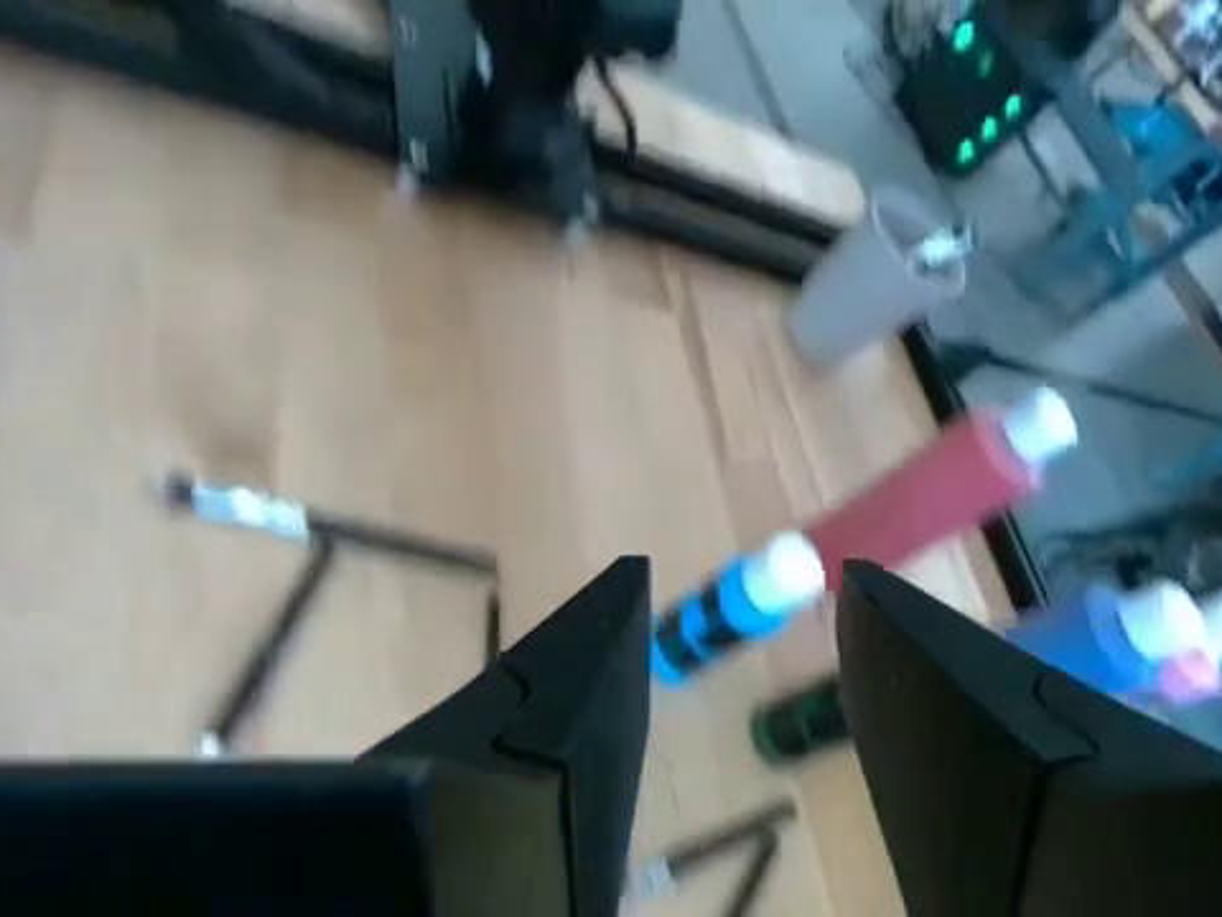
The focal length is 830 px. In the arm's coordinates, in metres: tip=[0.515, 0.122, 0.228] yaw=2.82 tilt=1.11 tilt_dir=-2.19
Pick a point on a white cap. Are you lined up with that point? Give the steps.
White cap: pixel (1039, 424)
Going straight down, the gripper lands at: (336, 896)
Offset right in the image ≈ 0.237 m
Offset up in the image ≈ 0.198 m
Image right, in the arm's axes = (cos(yaw), sin(yaw)) = (cos(2.82), sin(2.82)) = (-0.949, 0.316)
Image up, in the arm's axes = (-sin(yaw), cos(yaw)) = (-0.316, -0.949)
Move = offset right × image right + offset up × image up = 0.237 × (-0.949, 0.316) + 0.198 × (-0.316, -0.949) = (-0.287, -0.113) m
New position = tip + move = (0.515, 0.122) + (-0.287, -0.113) = (0.228, 0.009) m
Distance to move = √((-0.287)² + (-0.113)²) = 0.308 m
Lined up (within 0.02 m)? 0.308 ≥ 0.02, so no
